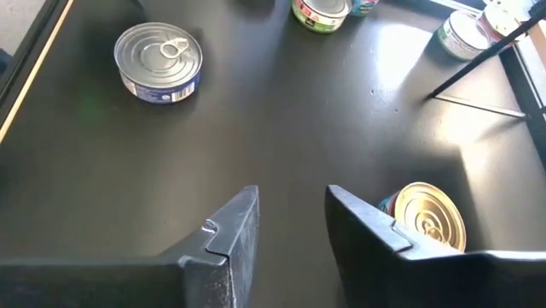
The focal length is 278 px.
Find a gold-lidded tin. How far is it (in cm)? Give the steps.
Pixel: (427, 213)
Edge pixels: (395, 194), (463, 228)
Size in the image = √((463 − 395)² + (228 − 194)²) = 76 px
True size ≈ 8.5 cm
Distance from the camera = focal length × true size ÷ size in the image = 278 × 8.5 ÷ 76 = 31.1 cm
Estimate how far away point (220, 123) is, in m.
0.32
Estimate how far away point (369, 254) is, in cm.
7.0
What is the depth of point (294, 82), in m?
0.37
